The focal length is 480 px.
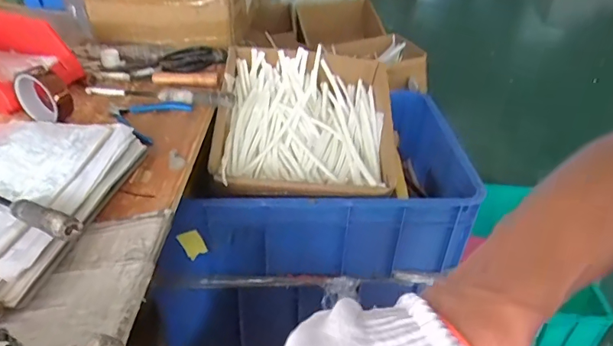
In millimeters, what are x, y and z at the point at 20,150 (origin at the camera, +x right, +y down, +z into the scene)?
(-393, -31, 652)

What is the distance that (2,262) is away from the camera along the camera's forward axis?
490 millimetres

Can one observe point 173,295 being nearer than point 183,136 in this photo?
No

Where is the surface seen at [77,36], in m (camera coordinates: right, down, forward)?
(-0.518, -0.309, 1.076)

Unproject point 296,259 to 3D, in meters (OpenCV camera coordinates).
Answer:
(-0.018, 0.153, 0.840)

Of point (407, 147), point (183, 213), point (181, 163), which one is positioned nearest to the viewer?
point (181, 163)

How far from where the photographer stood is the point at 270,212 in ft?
2.524

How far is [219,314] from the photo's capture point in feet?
3.056

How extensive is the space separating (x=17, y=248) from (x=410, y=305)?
1.439 ft

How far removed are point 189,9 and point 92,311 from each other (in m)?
0.667

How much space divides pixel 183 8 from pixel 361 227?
0.562m

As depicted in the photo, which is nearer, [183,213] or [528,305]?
[528,305]

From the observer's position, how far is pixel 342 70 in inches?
38.55

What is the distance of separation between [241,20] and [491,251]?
0.895m

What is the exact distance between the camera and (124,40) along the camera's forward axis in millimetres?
1009

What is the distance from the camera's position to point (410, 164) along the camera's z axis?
1.113 meters

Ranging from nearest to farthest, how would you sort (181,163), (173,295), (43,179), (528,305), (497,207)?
1. (528,305)
2. (43,179)
3. (181,163)
4. (173,295)
5. (497,207)

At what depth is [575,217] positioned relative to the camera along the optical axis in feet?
1.011

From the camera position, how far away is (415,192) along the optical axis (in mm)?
1061

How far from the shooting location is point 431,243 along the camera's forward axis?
0.828m

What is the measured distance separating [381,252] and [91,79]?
614 mm

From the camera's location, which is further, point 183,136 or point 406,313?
point 183,136

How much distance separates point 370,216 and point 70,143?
18.36 inches
